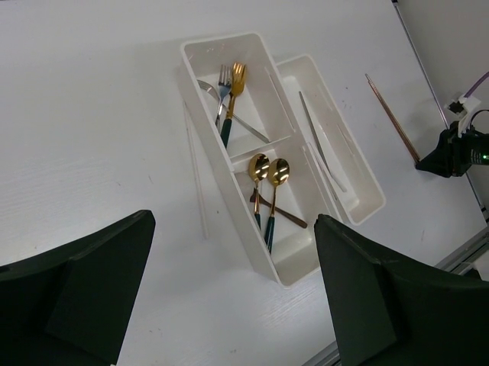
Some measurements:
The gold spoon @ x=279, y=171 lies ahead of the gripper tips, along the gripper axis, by 10 inches.
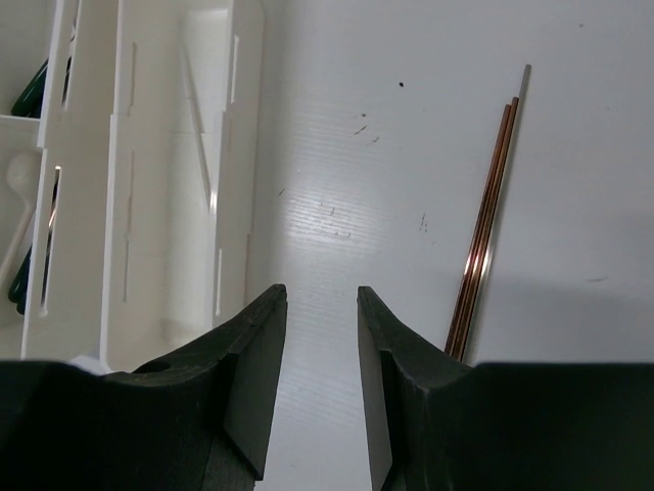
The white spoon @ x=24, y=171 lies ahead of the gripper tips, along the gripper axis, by 8 inches.
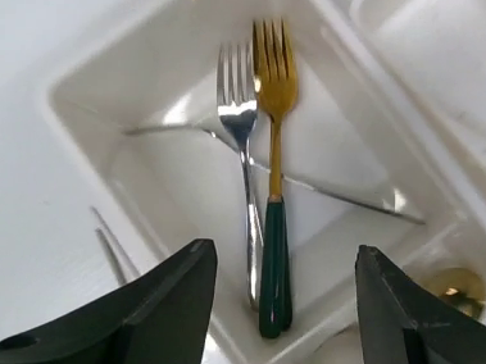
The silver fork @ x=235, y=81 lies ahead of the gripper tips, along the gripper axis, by 7 inches.
